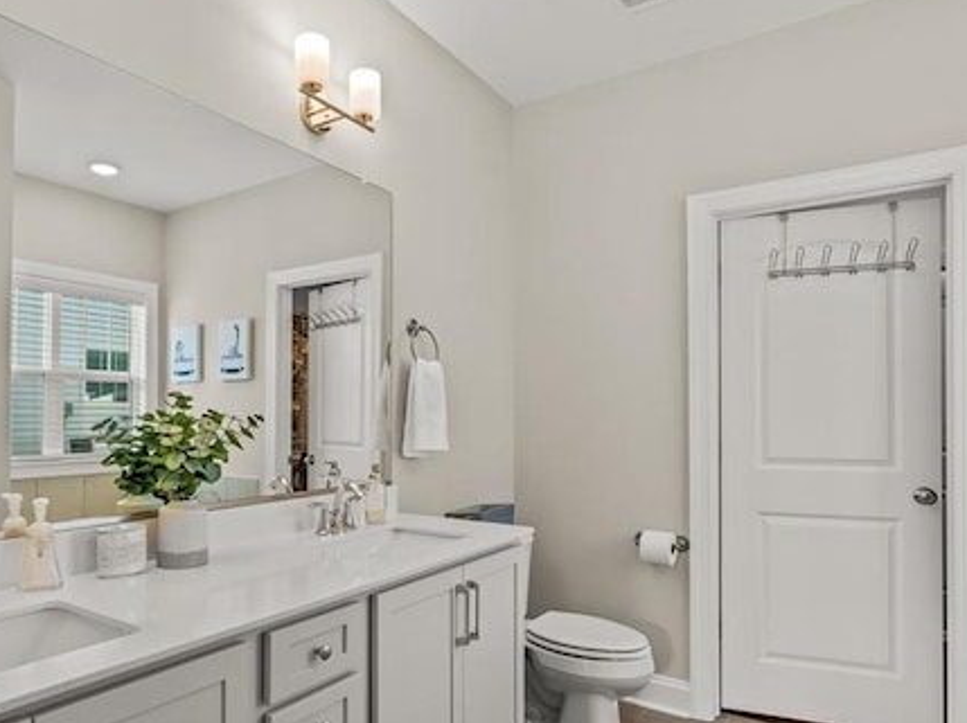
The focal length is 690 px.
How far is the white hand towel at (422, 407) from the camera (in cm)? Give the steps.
Edge pixels: (425, 357), (425, 455)
True size ~ 36.1 cm
Size in pixels = 455 - 357 = 98 px
Depth = focal length * true size / size in pixels = 690 * 36.1 / 98 = 254.2 cm
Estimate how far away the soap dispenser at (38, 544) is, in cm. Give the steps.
Edge pixels: (32, 500), (49, 589)
True size ~ 18.6 cm
Size in pixels = sqrt((49 - 32)**2 + (589 - 500)**2) = 91 px
Depth = focal length * true size / size in pixels = 690 * 18.6 / 91 = 141.0 cm
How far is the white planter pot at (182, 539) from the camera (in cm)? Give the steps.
Edge pixels: (182, 501), (182, 568)
True size ~ 16.0 cm
Size in pixels = 568 - 501 = 67 px
Depth = focal length * true size / size in pixels = 690 * 16.0 / 67 = 164.8 cm
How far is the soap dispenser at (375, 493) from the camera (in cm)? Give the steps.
Edge pixels: (375, 463), (376, 524)
True size ~ 20.7 cm
Size in pixels = sqrt((376 - 375)**2 + (524 - 463)**2) = 61 px
Depth = focal length * true size / size in pixels = 690 * 20.7 / 61 = 234.1 cm
